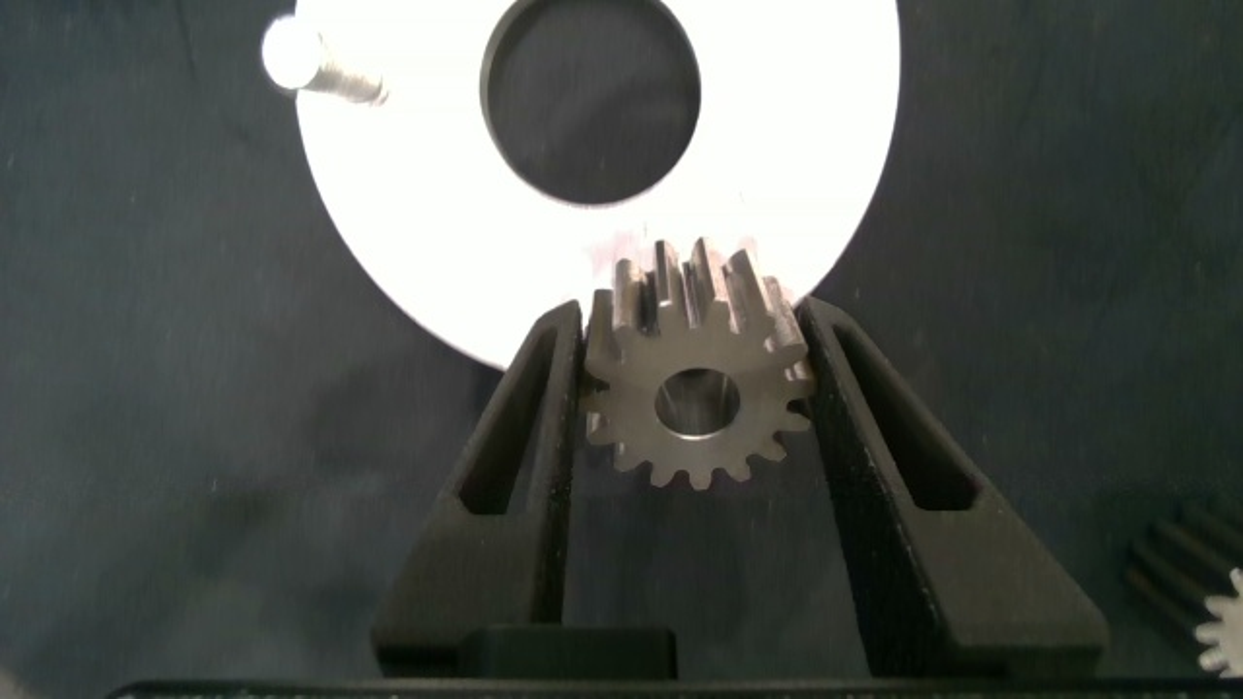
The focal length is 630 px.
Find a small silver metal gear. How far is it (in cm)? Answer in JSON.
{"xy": [696, 348], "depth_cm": 10.4}
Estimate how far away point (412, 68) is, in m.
0.144
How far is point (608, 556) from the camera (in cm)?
18.1
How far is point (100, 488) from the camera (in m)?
0.186
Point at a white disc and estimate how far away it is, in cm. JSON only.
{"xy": [476, 249], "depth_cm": 15.6}
